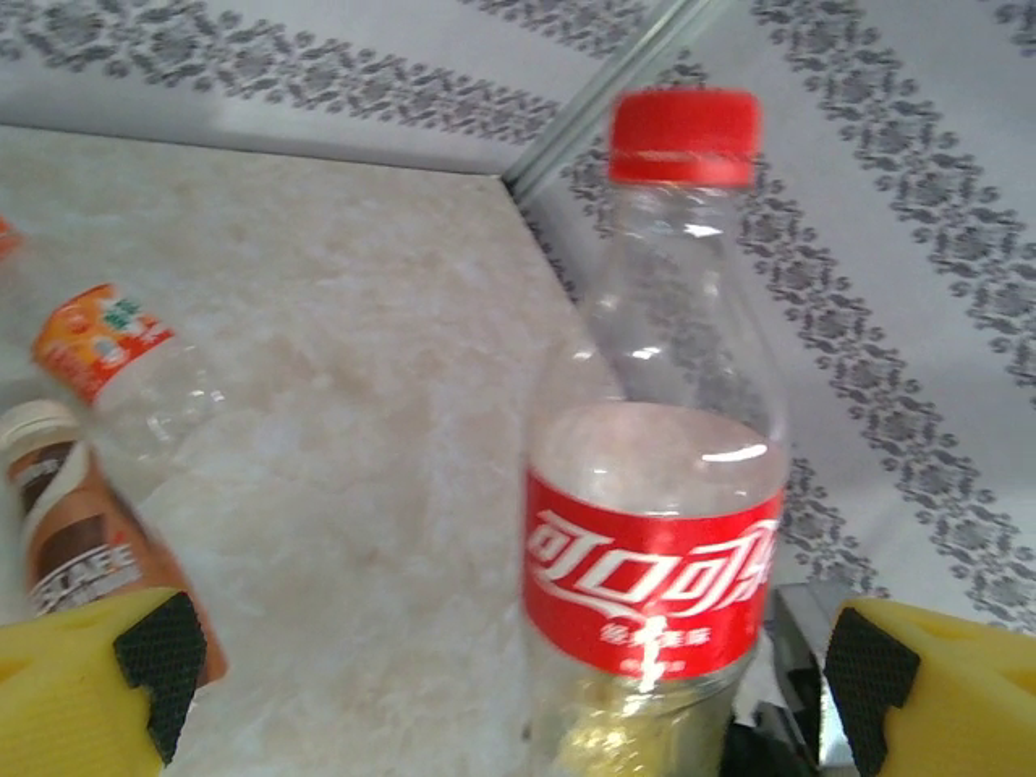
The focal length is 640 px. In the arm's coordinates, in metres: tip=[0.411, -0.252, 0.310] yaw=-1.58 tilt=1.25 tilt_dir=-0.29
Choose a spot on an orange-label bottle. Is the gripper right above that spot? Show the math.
Orange-label bottle: at (112, 350)
Where the gripper would land: below the image
Gap right in the image: about -0.069 m
Gap up in the image: about 0.185 m
Image right, in the arm's axes = (cos(yaw), sin(yaw)) = (cos(-1.58), sin(-1.58)) = (-0.009, -1.000)
Image up, in the arm's axes = (-sin(yaw), cos(yaw)) = (1.000, -0.009)
Move = gap right * image right + gap up * image up = -0.069 * (-0.009, -1.000) + 0.185 * (1.000, -0.009) = (0.186, 0.067) m
Goal = tip + move = (0.411, -0.252) + (0.186, 0.067) = (0.597, -0.185) m
Length of the move = sqrt(0.186^2 + 0.067^2) = 0.198 m
Lined up (within 0.02 m)? 0.198 >= 0.02, so no
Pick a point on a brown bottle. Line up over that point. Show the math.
Brown bottle: at (83, 551)
Where the gripper would land: below the image
Gap right in the image: about -0.042 m
Gap up in the image: about 0.088 m
Image right, in the arm's axes = (cos(yaw), sin(yaw)) = (cos(-1.58), sin(-1.58)) = (-0.009, -1.000)
Image up, in the arm's axes = (-sin(yaw), cos(yaw)) = (1.000, -0.009)
Move = gap right * image right + gap up * image up = -0.042 * (-0.009, -1.000) + 0.088 * (1.000, -0.009) = (0.088, 0.041) m
Goal = tip + move = (0.411, -0.252) + (0.088, 0.041) = (0.499, -0.211) m
Length of the move = sqrt(0.088^2 + 0.041^2) = 0.097 m
Lined up already (within 0.02 m)? 0.097 >= 0.02, so no
